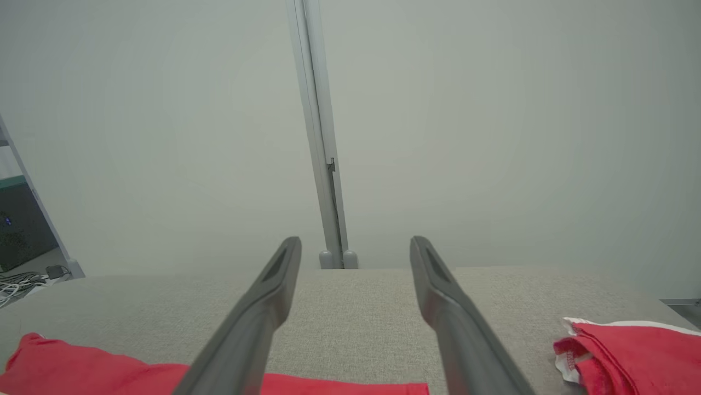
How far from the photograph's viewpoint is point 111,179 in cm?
80.4

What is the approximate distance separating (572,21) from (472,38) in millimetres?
196

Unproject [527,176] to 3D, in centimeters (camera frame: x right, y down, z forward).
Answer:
(41.8, -9.7, 62.8)

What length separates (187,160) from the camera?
748mm

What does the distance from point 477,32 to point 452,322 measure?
67.5cm

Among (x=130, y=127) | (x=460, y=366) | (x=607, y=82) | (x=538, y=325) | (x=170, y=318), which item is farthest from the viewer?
(x=130, y=127)

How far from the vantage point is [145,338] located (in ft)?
1.063

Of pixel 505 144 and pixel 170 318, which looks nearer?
pixel 170 318

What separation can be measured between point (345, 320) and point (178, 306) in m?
0.254

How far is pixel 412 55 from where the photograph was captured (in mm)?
583

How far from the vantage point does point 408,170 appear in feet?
2.185

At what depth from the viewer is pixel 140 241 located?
2.850 feet

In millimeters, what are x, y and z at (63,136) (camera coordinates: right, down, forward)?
(-867, -246, 780)

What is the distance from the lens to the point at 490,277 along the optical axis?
38.5cm

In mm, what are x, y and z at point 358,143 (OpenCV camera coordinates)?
(20, -184, 663)

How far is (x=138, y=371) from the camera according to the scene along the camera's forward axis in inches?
10.11

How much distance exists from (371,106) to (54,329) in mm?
692

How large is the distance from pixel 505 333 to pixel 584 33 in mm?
631

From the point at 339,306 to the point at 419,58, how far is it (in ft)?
1.781

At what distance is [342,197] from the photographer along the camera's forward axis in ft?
2.348

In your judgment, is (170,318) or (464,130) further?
(464,130)

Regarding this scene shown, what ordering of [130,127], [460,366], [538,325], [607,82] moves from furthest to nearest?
[130,127], [607,82], [538,325], [460,366]

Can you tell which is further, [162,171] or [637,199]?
[162,171]
